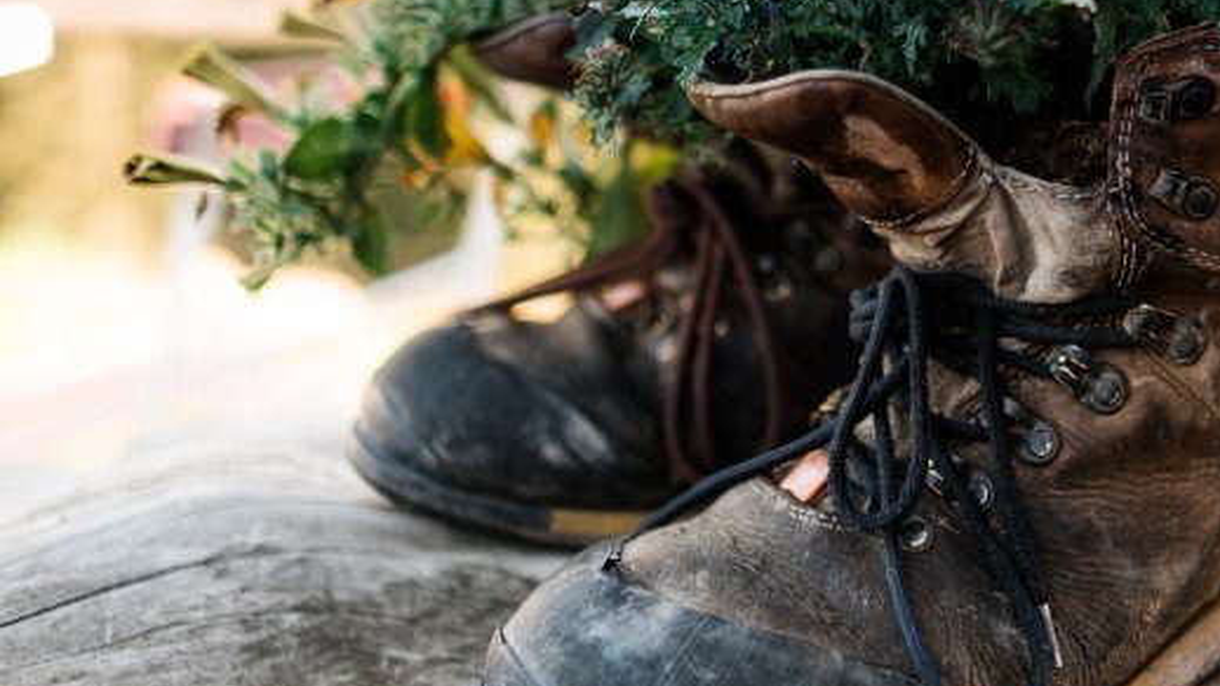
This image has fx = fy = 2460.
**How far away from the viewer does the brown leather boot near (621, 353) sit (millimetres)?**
833 mm

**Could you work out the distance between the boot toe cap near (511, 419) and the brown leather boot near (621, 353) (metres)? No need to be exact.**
0.05 m

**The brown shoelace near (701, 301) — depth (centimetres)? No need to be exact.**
82 cm

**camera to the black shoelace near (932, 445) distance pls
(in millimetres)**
691 mm

